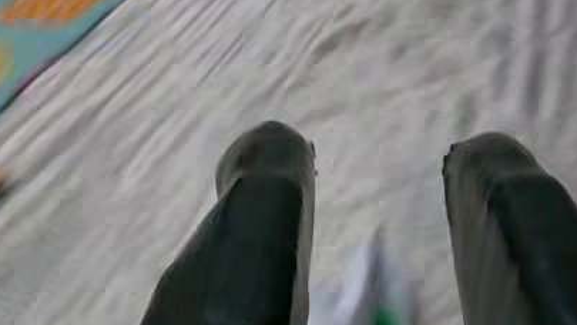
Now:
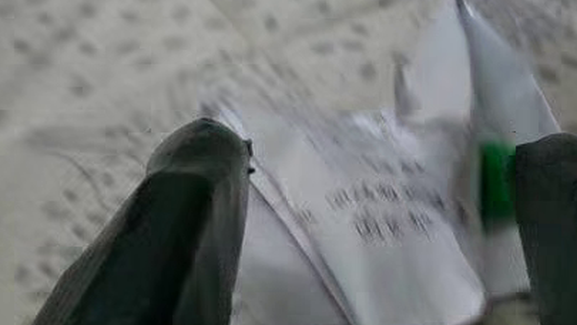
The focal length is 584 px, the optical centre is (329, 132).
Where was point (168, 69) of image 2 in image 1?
hidden
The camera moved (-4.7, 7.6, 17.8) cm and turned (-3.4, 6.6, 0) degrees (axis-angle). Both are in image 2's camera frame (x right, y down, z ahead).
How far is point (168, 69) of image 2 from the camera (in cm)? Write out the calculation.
In image 1: hidden, so can't triangulate
Depth by eye ≈ 19.5 cm
